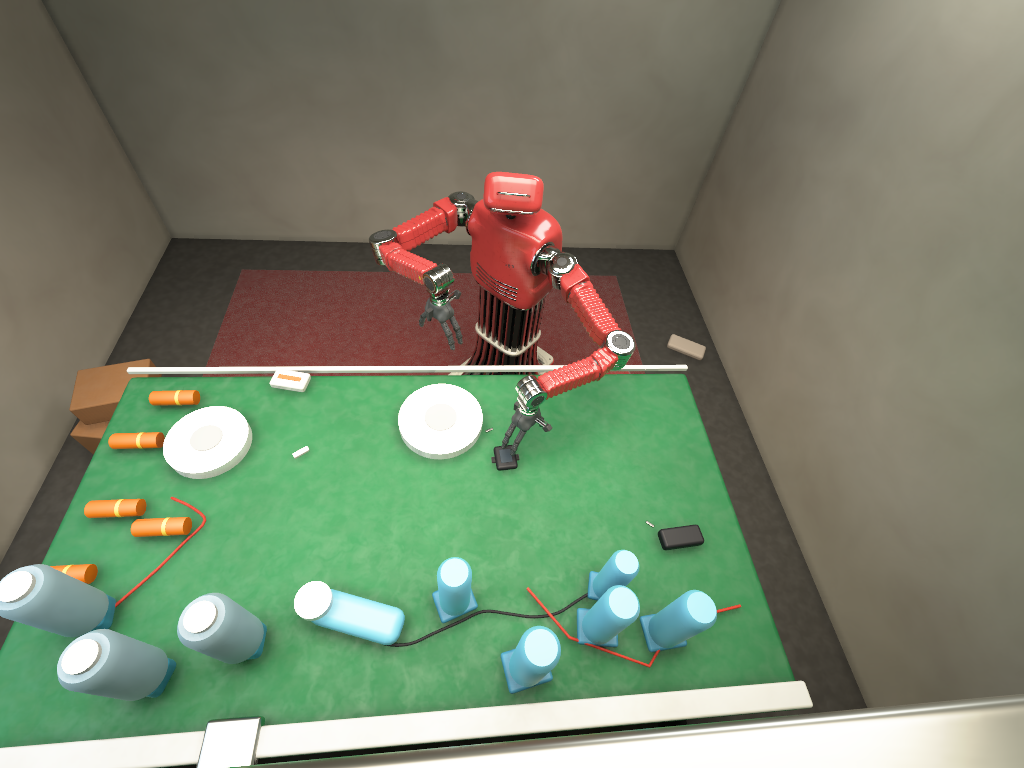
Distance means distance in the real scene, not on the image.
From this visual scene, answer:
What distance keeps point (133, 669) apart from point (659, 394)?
1.661 meters

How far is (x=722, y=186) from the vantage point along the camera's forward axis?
9.714 feet

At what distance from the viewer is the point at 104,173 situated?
8.524 ft

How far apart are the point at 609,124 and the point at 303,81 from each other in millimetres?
1652

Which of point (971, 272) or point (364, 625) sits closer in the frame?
point (364, 625)

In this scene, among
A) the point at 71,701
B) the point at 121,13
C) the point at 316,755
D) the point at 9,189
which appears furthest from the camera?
the point at 121,13

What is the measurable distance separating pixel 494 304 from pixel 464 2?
4.942 ft

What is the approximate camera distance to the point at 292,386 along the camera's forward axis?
5.567ft

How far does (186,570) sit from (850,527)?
235.8 centimetres

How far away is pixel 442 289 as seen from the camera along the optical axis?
4.895ft

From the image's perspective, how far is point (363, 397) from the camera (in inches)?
68.00

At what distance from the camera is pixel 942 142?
1.631 metres

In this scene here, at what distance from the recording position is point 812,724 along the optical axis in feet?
0.567

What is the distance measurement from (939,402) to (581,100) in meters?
2.200

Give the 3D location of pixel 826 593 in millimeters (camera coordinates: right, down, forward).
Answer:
(1364, 909, 2159)

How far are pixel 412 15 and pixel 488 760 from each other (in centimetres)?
292.0

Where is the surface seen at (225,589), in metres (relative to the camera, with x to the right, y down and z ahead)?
(-0.762, 0.547, 1.324)

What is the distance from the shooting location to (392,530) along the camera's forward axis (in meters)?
1.458

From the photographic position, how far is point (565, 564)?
1.443 metres

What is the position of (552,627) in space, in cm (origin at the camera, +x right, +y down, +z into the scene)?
(10.9, 65.5, 133.9)

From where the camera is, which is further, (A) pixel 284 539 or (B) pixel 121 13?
(B) pixel 121 13

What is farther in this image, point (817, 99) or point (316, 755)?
point (817, 99)

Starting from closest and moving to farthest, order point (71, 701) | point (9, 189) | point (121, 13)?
point (71, 701)
point (9, 189)
point (121, 13)
